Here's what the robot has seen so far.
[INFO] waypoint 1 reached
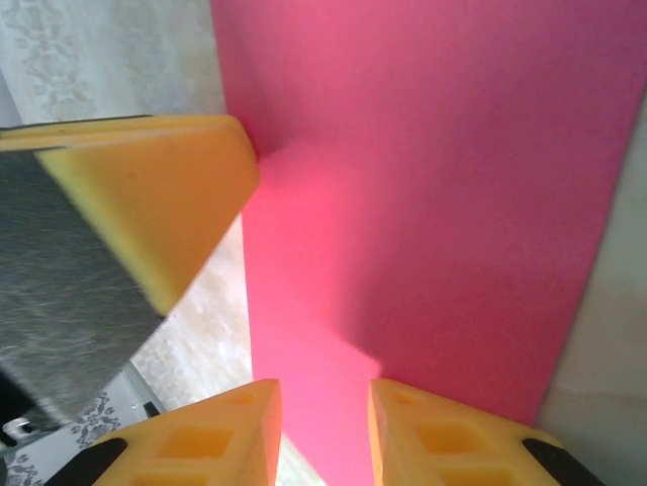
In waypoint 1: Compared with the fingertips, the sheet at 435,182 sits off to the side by 1.9 cm to the right.
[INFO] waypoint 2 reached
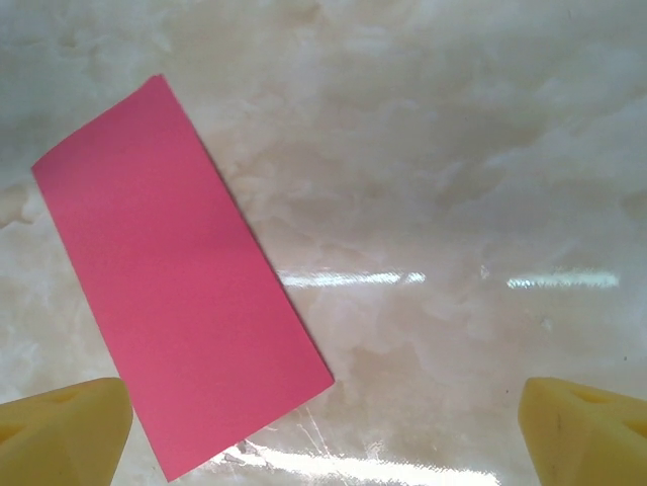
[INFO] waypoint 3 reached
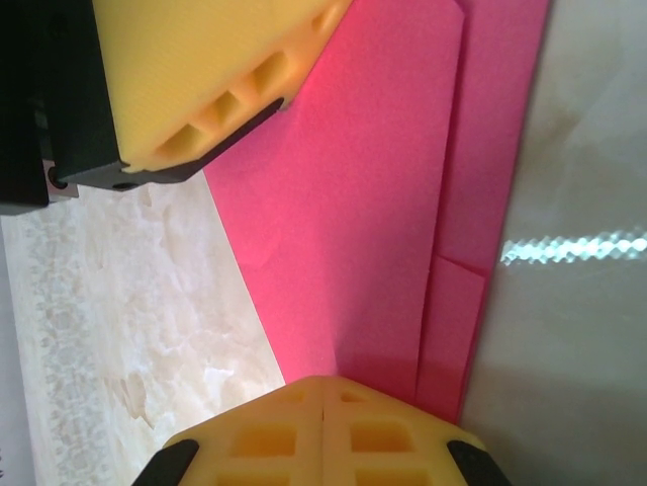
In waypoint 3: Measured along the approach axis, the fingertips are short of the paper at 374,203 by 0.7 cm.
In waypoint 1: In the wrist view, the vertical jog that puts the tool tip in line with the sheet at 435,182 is 5.3 cm up.
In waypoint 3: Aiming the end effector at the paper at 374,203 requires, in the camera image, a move up.
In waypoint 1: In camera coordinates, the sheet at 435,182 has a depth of 6.9 cm.
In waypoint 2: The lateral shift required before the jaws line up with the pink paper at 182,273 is 7.4 cm to the left.
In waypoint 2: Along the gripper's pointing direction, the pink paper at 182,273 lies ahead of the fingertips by 11.3 cm.
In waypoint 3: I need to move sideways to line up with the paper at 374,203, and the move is 1.0 cm to the right.
